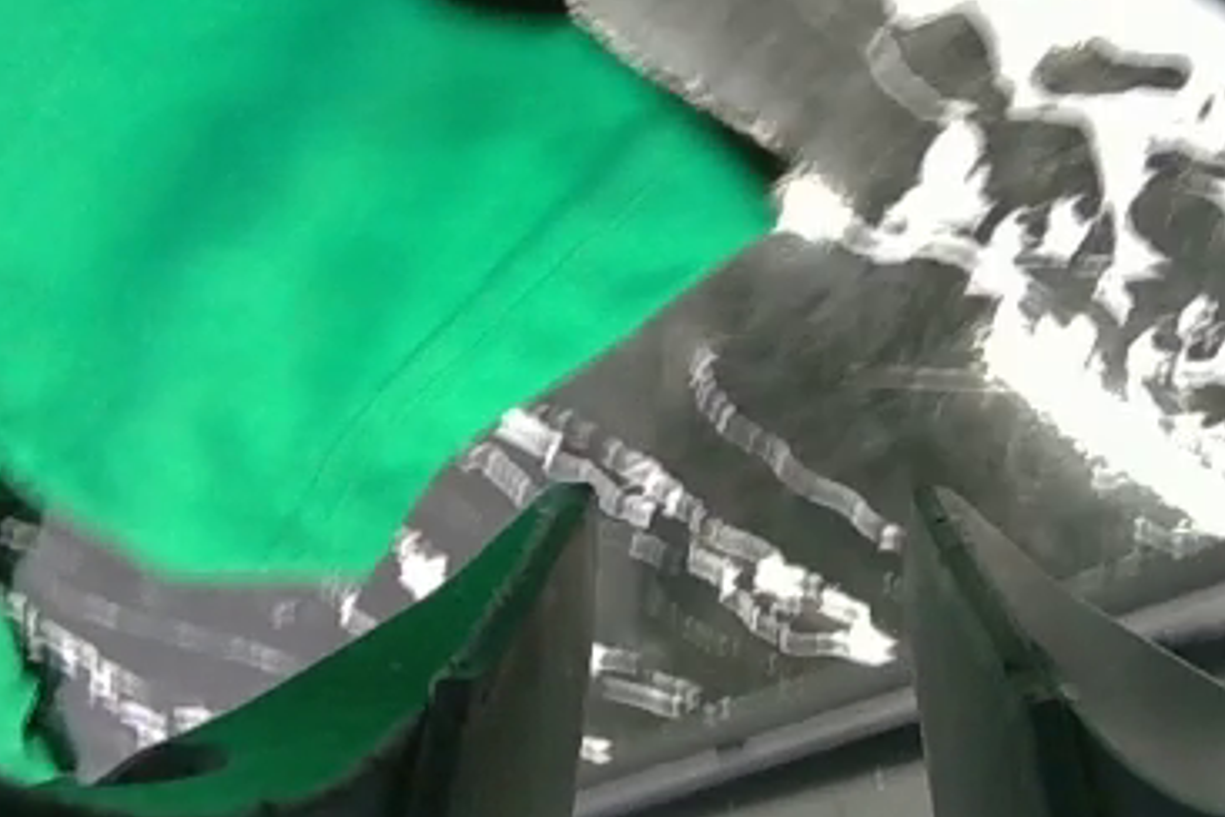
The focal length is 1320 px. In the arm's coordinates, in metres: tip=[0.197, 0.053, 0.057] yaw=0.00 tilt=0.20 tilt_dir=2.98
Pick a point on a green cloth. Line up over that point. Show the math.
Green cloth: at (105, 182)
Going straight down, the gripper lands at: (820, 223)
Gap right in the picture: about -0.103 m
Gap up in the picture: about 0.000 m
Picture right, in the arm's axes = (cos(yaw), sin(yaw)) = (cos(0.00), sin(0.00)) = (1.000, 0.000)
Picture up, in the arm's axes = (-sin(yaw), cos(yaw)) = (0.000, 1.000)
Move = gap right * picture right + gap up * picture up = -0.103 * (1.000, 0.000) + 0.000 * (0.000, 1.000) = (-0.103, 0.000) m
Target = tip + move = (0.197, 0.053) + (-0.103, 0.000) = (0.094, 0.053) m
Distance to move = sqrt((-0.103)^2 + 0.000^2) = 0.103 m
Lined up before moving (within 0.02 m)? 0.103 >= 0.02, so no
